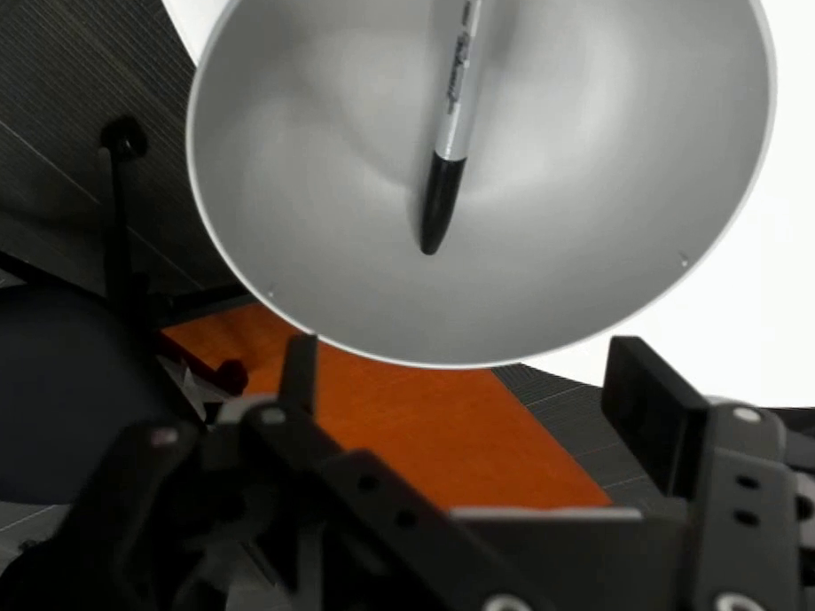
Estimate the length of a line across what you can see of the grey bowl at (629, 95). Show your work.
True span ≈ 16.6 cm
Edges: (190, 169), (757, 169)
Span in pixels = 757 - 190 = 567 px
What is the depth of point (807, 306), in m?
0.322
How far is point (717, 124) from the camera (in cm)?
19.8
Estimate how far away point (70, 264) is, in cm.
129.4
